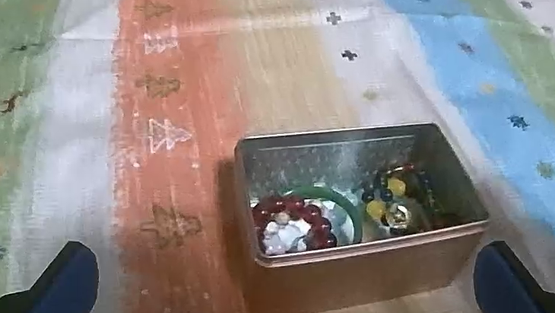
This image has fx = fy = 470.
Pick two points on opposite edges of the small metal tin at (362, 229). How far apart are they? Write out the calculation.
Real size: about 11.1 cm
Edge pixels: (355, 129), (368, 302)
Size in pixels = sqrt((368 - 355)^2 + (302 - 129)^2) = 173 px
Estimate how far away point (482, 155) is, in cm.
37.6
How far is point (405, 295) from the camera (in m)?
0.278
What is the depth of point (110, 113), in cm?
36.8
